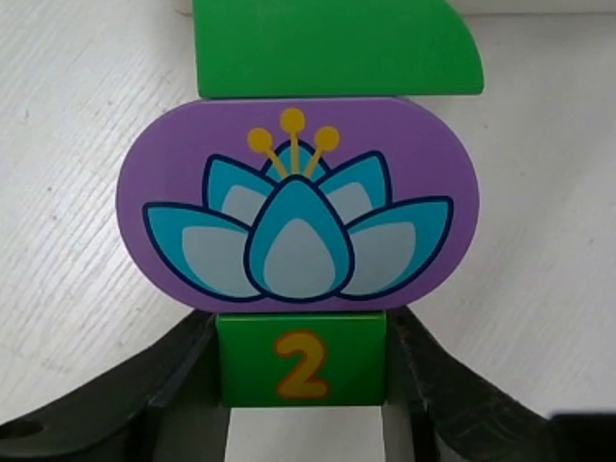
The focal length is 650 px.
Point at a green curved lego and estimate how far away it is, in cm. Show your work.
Position in the image: (334, 30)
Edges: (196, 24), (462, 20)
Size in the image = √((462 − 196)² + (24 − 20)²) = 266 px
True size ≈ 4.2 cm
Depth = focal length × true size ÷ size in the image = 650 × 4.2 ÷ 266 = 10.3 cm
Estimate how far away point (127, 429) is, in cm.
7.5
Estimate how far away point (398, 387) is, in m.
0.101
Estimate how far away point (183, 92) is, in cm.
31.8
